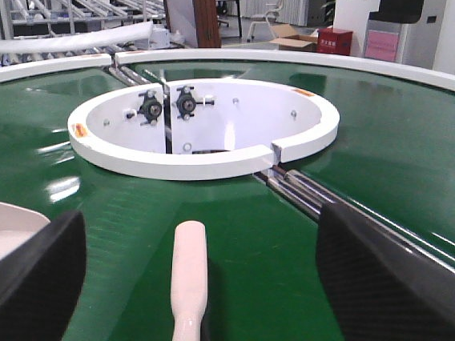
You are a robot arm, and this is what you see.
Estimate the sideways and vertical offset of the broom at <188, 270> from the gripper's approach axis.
left 0.7 centimeters and down 21.5 centimeters
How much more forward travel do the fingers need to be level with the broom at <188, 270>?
~24.0 centimeters
